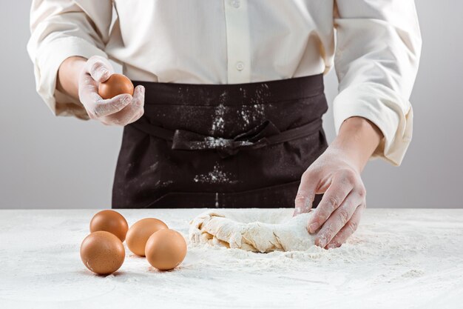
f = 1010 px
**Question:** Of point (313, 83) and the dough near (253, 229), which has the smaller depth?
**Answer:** dough near (253, 229)

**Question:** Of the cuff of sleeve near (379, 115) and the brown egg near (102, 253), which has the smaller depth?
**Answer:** brown egg

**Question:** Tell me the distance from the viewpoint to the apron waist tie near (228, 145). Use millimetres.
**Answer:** 1468

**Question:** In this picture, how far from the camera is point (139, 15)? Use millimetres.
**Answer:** 1516

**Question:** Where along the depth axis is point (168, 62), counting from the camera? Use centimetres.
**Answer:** 148.2

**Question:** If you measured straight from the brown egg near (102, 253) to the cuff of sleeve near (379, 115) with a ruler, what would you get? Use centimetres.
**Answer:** 45.0

